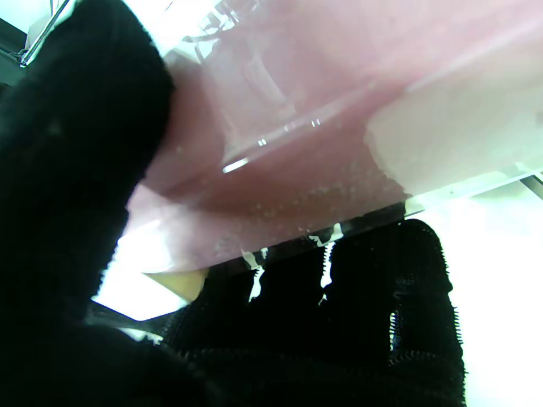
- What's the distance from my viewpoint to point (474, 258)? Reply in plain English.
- Roughly 51.6 cm.
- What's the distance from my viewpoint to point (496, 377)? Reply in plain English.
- Roughly 45.0 cm.
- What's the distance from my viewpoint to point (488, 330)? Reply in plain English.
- Roughly 47.5 cm.
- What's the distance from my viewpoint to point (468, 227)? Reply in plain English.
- Roughly 53.5 cm.
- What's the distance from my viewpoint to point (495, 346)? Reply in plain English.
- Roughly 46.4 cm.
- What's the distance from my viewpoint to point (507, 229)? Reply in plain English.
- Roughly 50.3 cm.
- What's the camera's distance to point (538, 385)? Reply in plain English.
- Approximately 42.5 cm.
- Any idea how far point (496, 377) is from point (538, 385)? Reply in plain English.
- Best guess: 4.6 cm.
